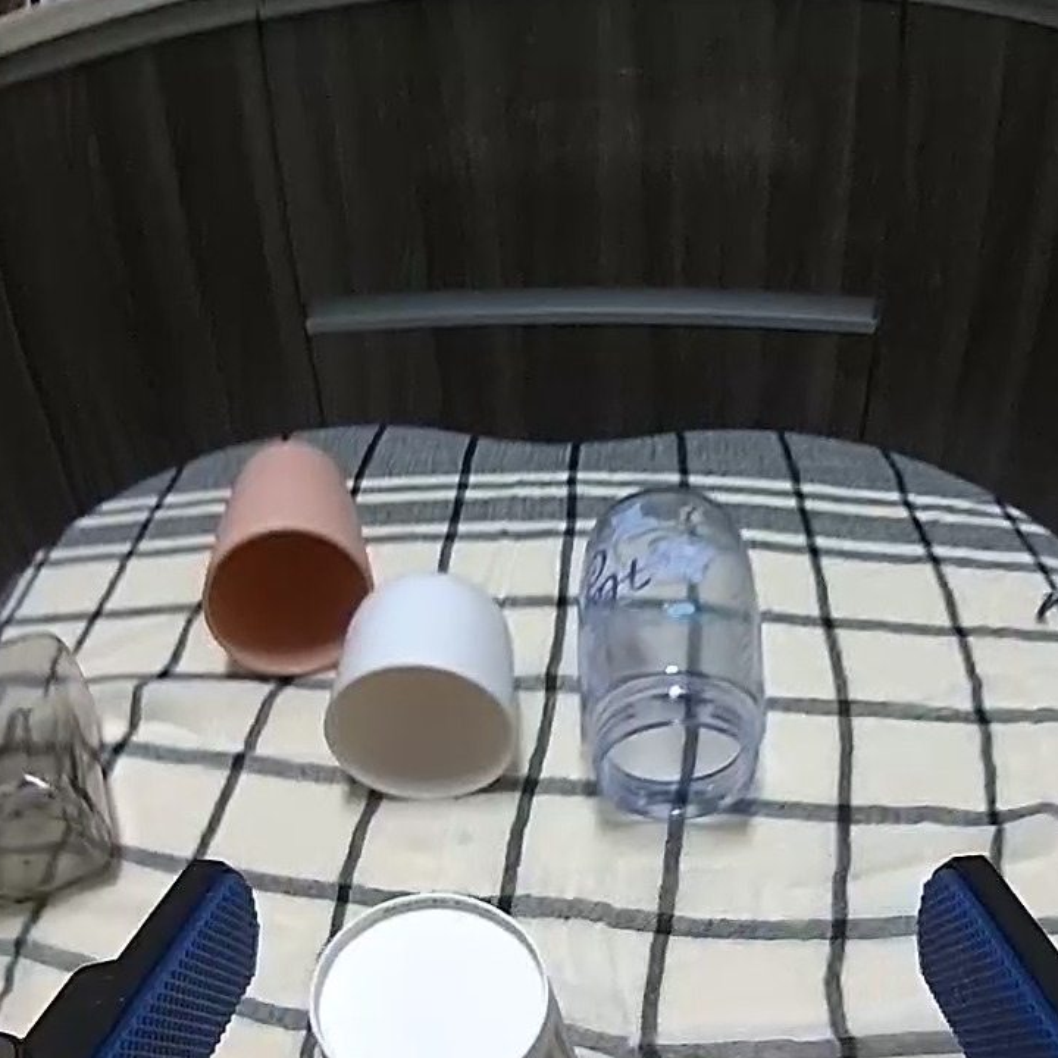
Input: Verify: width of the white cup seen at 422,703 > 2.4 centimetres? (Y/N)
Output: Y
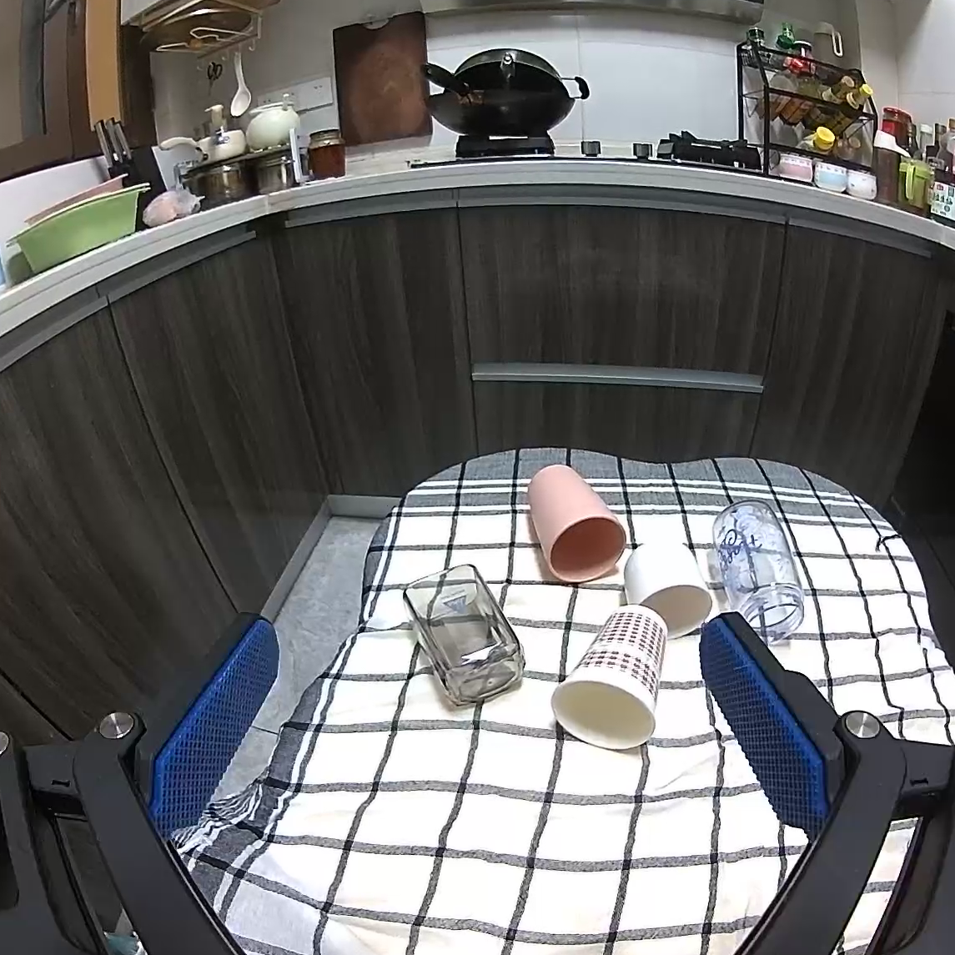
Input: Verify: width of the pink cup seen at 589,529 > 9.9 centimetres? (Y/N)
Output: N
